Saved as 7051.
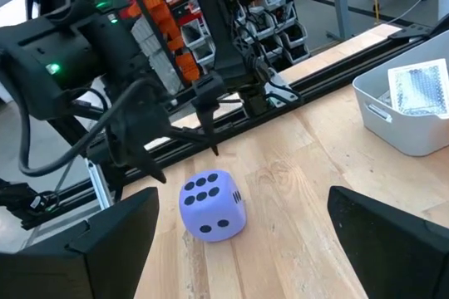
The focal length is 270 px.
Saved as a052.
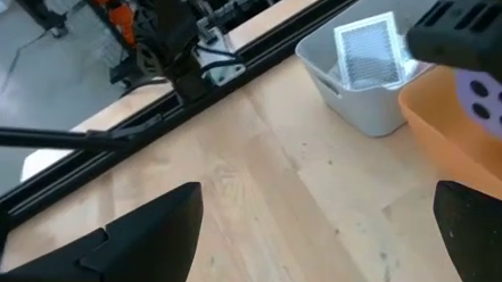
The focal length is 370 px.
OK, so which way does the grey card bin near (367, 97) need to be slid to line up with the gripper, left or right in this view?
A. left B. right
A
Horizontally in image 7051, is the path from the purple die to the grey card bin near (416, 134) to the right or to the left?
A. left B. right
B
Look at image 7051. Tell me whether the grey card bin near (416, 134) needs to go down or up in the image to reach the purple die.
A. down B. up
A
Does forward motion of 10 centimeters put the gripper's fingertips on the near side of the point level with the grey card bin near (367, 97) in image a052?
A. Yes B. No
A
